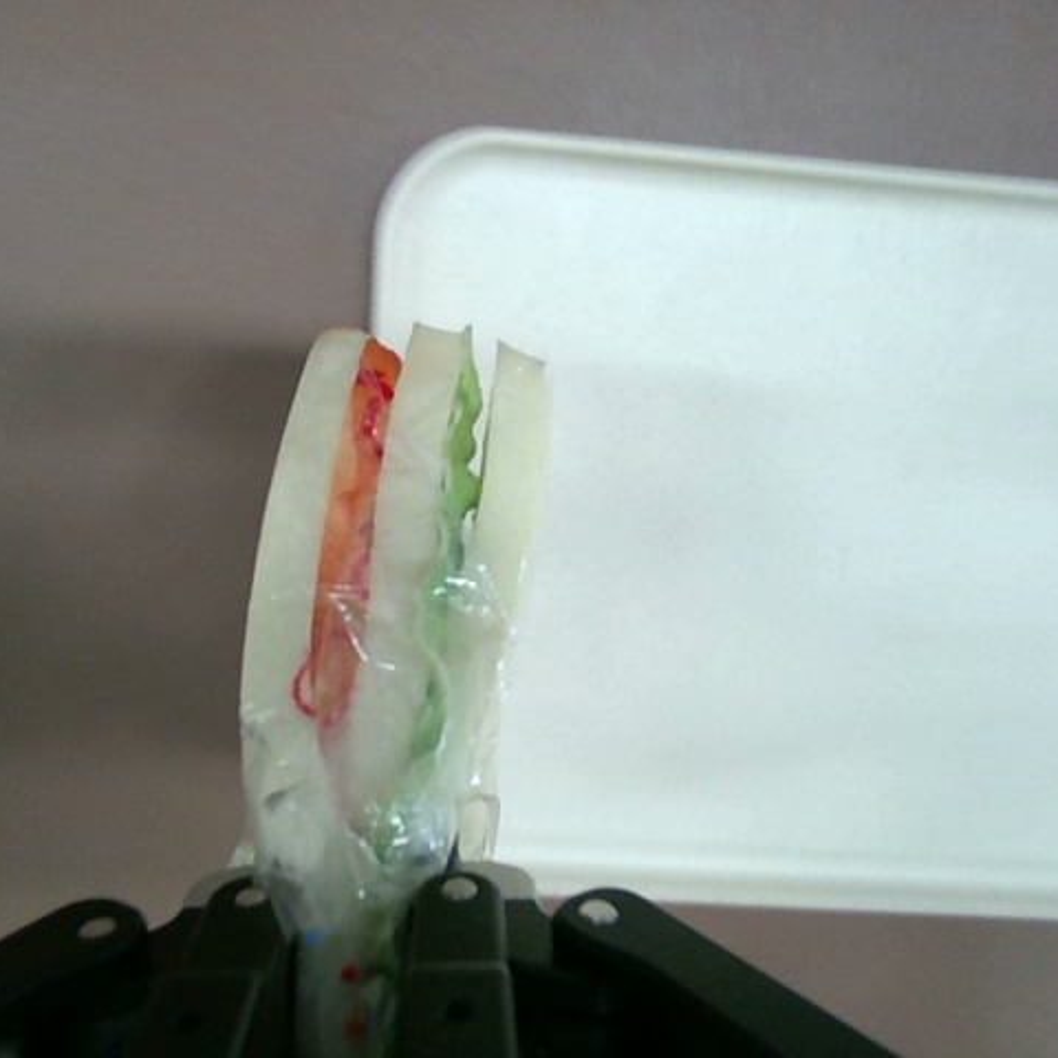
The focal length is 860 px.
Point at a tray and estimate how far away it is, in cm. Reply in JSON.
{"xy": [851, 651], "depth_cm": 31.6}
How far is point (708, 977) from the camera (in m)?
0.097
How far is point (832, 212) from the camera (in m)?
0.269
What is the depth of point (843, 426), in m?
0.290
